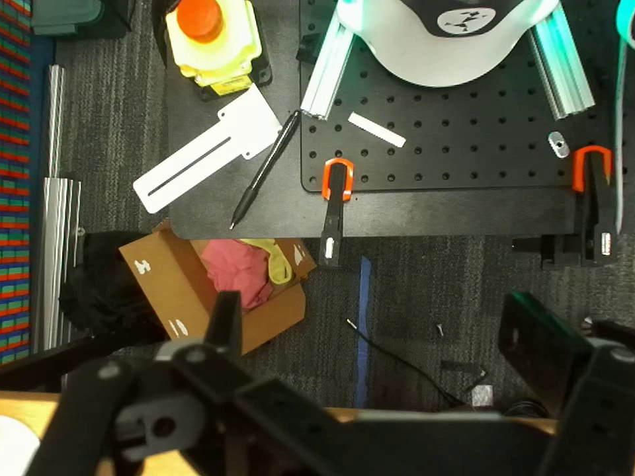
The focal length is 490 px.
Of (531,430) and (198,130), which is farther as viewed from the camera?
(198,130)

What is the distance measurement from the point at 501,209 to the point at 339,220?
15.1 cm

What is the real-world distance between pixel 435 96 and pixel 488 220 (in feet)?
0.409

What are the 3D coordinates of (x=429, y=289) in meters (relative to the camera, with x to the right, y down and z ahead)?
(0.299, 0.138, 1.330)

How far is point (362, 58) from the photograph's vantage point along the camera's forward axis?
0.462 m

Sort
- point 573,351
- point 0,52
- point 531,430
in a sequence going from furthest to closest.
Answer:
point 0,52
point 573,351
point 531,430

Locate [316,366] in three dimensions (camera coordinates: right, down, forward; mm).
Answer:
(-4, 362, 1365)

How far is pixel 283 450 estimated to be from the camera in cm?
8.1

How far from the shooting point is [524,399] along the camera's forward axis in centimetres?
129.9

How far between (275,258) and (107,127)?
675 mm

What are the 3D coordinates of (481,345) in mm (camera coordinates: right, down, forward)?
(431, 284, 1315)

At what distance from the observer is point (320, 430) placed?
8.4 centimetres

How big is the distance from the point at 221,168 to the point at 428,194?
0.203 metres

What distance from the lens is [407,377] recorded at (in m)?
1.336

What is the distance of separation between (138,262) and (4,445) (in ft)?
2.302

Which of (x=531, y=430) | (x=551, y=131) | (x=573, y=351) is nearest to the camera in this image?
(x=531, y=430)

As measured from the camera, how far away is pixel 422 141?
459 millimetres

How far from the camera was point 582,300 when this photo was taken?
4.242 ft

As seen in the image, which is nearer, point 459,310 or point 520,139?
point 520,139

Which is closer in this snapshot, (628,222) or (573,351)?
(573,351)

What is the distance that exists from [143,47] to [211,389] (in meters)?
1.514

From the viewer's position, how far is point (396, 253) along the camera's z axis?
133.9 centimetres

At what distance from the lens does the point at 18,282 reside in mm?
1298
